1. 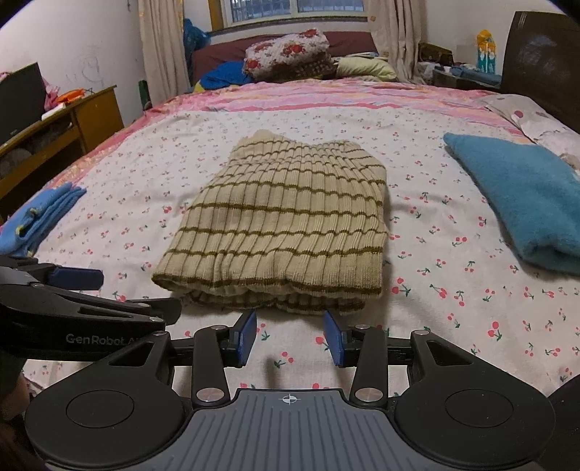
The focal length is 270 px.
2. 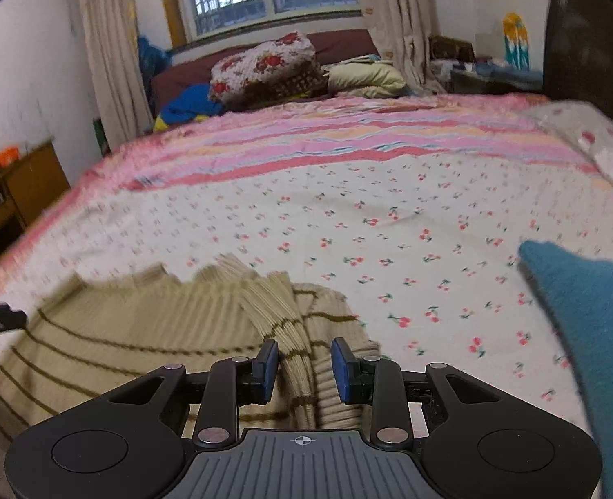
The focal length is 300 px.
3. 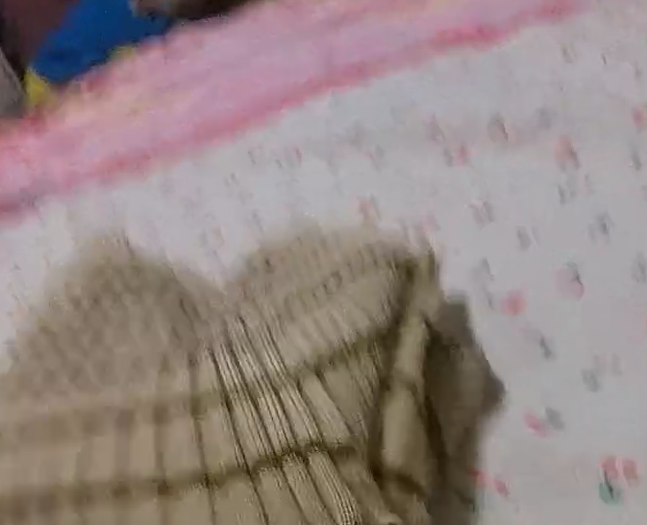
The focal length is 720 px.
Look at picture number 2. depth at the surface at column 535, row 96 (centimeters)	87.0
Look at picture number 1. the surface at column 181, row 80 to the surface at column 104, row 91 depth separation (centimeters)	82.6
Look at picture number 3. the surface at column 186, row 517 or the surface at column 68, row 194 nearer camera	surface at column 186, row 517
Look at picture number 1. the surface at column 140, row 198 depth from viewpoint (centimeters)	38.2
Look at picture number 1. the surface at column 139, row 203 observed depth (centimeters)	37.5
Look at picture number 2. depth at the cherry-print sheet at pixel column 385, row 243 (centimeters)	32.4
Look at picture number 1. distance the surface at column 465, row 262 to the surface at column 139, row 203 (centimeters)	44.7
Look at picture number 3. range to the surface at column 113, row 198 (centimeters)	60.0
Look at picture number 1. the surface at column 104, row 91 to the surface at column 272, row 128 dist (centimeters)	141.1
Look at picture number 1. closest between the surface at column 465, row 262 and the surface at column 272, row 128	surface at column 465, row 262
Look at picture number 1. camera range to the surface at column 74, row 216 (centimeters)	37.6
